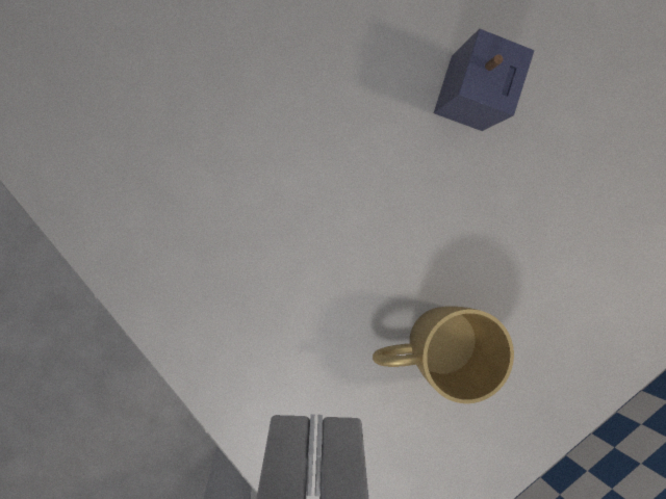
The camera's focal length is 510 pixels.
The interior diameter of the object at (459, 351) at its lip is 77 millimetres.
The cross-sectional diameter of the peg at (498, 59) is 8 millimetres.
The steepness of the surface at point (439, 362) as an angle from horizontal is 0°.
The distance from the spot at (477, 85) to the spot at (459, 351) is 256 millimetres.
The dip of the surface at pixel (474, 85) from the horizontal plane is 0°.
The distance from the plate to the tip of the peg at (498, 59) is 18 millimetres.
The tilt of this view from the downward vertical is 8°.
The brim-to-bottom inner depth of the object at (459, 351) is 63 millimetres.
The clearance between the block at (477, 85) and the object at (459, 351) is 175 millimetres.
